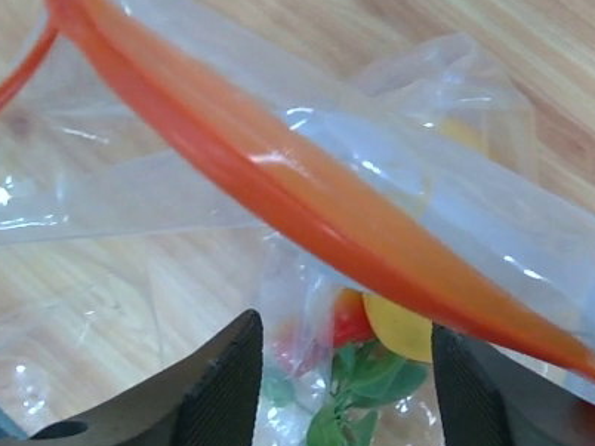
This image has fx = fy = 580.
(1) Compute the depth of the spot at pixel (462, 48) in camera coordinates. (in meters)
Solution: 0.237
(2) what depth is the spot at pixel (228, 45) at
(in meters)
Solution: 0.261
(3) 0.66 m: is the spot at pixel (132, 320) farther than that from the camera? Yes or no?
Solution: no
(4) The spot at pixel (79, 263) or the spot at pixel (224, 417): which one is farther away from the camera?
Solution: spot at pixel (79, 263)
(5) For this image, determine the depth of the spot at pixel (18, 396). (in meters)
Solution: 0.287
